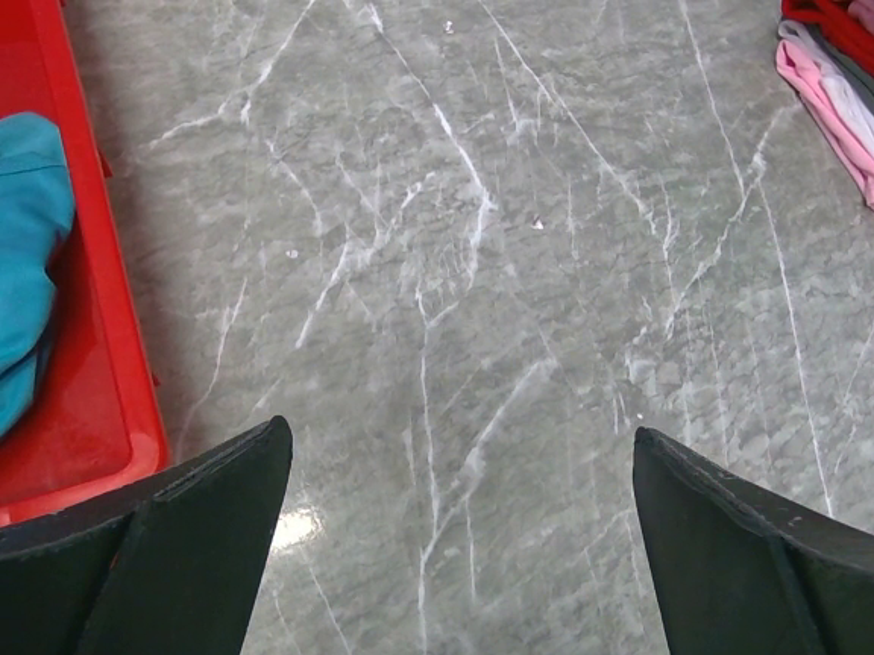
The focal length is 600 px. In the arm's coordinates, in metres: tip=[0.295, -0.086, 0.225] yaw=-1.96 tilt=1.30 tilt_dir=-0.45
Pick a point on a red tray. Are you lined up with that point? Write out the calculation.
Red tray: at (88, 438)
Spot straight below the gripper: (390, 542)
Gap right in the image ≈ -0.168 m
Gap up in the image ≈ 0.045 m
Image right, in the arm's axes = (cos(yaw), sin(yaw)) = (cos(-1.96), sin(-1.96)) = (-0.379, -0.925)
Image up, in the arm's axes = (-sin(yaw), cos(yaw)) = (0.925, -0.379)
Move = gap right × image right + gap up × image up = -0.168 × (-0.379, -0.925) + 0.045 × (0.925, -0.379) = (0.105, 0.138) m
Target = tip + move = (0.295, -0.086) + (0.105, 0.138) = (0.400, 0.052) m
Length of the move = √(0.105² + 0.138²) = 0.173 m
Lined up (within 0.02 m)? 0.173 ≥ 0.02, so no
